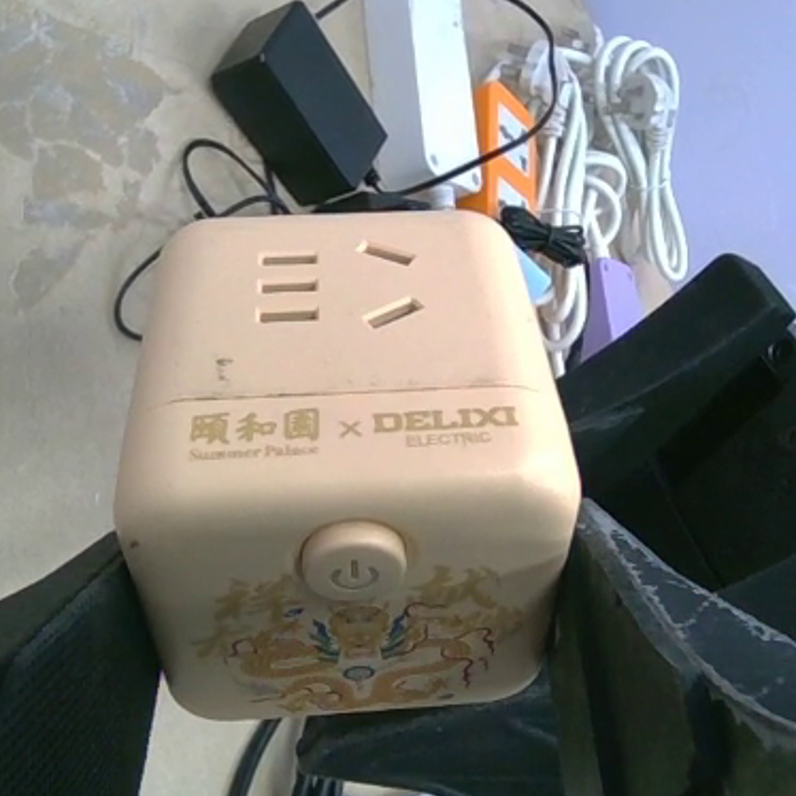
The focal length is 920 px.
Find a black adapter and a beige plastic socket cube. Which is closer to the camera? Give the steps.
Black adapter: at (286, 90), depth ~ 36.5 cm
Beige plastic socket cube: at (350, 492), depth ~ 10.4 cm
Depths: 10.4 < 36.5
Closer to the camera: beige plastic socket cube
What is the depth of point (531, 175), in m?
0.530
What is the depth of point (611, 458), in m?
0.207
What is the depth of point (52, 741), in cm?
9.3
